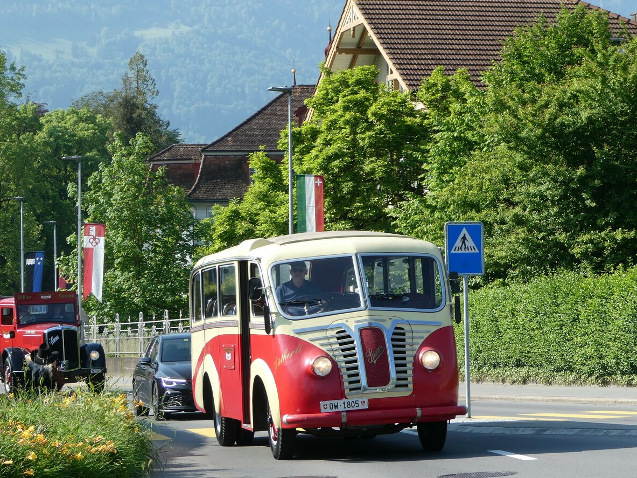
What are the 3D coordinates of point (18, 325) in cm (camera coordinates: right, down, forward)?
(-924, 265, 3247)

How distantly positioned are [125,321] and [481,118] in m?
29.1

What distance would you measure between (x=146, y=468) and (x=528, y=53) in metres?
22.8

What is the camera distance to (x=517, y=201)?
27.4 metres

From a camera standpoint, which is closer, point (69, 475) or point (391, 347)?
point (69, 475)

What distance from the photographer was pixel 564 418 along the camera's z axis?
16.5 metres

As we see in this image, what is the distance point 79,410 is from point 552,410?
10129 millimetres

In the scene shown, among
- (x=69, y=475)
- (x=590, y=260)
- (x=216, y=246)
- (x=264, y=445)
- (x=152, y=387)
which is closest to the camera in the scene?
(x=69, y=475)

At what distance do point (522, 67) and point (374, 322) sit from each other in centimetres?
2076

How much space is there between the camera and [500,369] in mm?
26814

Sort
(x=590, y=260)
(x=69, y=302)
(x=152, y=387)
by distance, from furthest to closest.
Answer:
1. (x=69, y=302)
2. (x=590, y=260)
3. (x=152, y=387)

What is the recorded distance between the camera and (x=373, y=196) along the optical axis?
39.6 m

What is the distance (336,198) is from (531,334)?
1547 cm

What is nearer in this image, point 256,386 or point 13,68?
point 256,386

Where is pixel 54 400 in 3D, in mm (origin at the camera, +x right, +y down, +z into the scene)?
(-3028, 1844, 12070)

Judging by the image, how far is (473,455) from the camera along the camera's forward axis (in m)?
11.9

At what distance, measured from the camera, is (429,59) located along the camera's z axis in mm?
44439

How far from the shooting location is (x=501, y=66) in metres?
32.1

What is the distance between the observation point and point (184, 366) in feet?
68.7

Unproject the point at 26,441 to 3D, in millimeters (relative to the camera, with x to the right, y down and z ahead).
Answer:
(-2605, 1802, 9406)

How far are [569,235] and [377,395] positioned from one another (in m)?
16.4

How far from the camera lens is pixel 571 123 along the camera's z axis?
2675cm

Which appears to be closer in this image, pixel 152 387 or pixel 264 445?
pixel 264 445
